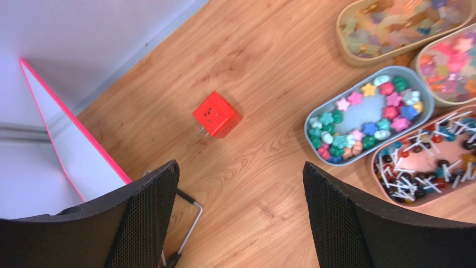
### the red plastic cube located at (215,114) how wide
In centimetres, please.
around 7.3 centimetres

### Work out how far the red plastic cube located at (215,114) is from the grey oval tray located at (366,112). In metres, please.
around 0.259 metres

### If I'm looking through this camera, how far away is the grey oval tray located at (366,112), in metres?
around 0.411 metres

